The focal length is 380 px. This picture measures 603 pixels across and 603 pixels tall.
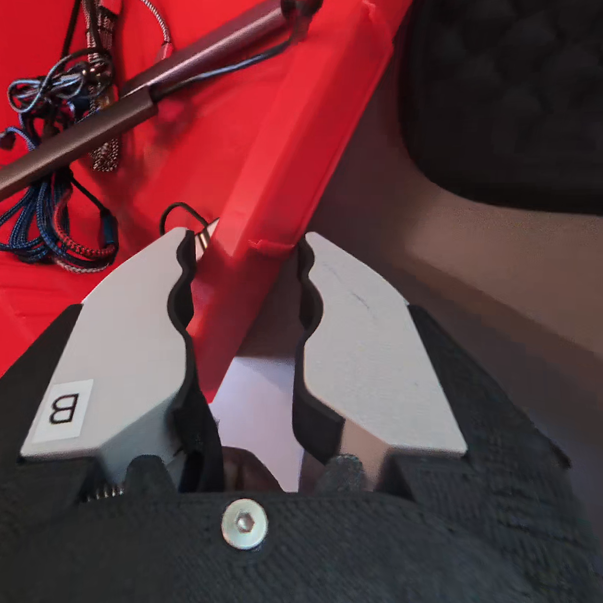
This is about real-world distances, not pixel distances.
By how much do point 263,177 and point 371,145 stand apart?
0.063 metres

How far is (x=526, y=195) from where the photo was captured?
0.123m

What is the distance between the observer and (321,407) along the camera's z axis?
0.256 ft

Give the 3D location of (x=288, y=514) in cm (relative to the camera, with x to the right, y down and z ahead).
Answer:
(-0.2, 2.8, 5.5)

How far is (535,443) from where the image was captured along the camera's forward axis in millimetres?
74

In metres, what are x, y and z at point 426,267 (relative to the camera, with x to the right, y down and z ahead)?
(0.043, -0.013, 0.142)

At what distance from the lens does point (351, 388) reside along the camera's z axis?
8.0cm

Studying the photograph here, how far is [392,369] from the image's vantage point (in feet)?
0.280

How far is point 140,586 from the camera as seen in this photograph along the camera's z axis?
4.5cm

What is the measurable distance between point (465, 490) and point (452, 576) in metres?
0.012

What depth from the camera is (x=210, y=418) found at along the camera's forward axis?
16.2 cm

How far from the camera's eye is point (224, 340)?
0.454 ft

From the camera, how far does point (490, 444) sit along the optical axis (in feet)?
0.237

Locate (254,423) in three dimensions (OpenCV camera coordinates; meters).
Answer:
(-0.022, 0.051, 0.165)
